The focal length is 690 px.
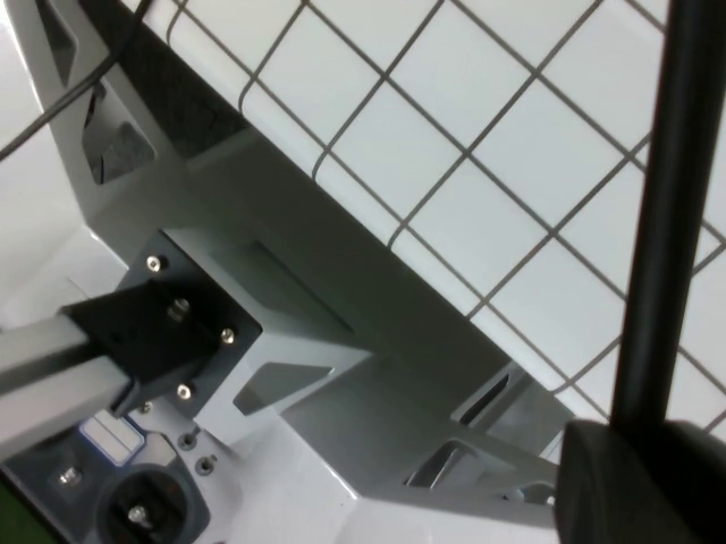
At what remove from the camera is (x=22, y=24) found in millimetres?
459

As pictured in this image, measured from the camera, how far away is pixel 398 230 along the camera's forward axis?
0.352 metres

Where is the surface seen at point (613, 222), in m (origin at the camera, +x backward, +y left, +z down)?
(-0.314, -0.114, -0.029)

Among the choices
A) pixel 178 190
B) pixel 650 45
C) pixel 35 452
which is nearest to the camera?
pixel 650 45

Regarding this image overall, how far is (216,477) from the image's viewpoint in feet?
1.678

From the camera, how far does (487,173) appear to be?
0.328 m

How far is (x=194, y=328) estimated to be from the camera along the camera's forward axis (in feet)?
1.252

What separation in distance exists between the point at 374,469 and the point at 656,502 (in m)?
0.477

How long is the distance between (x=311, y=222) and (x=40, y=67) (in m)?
0.317

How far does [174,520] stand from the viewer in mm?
488

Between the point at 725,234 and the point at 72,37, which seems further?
the point at 72,37

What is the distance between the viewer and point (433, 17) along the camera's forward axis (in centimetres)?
32.1

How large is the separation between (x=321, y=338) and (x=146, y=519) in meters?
0.172

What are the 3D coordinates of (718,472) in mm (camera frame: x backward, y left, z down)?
(-98, -51, 26)

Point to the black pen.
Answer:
(675, 204)

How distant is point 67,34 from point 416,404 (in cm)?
42.7

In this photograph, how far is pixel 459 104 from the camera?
0.326m

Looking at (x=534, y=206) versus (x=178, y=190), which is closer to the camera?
(x=534, y=206)
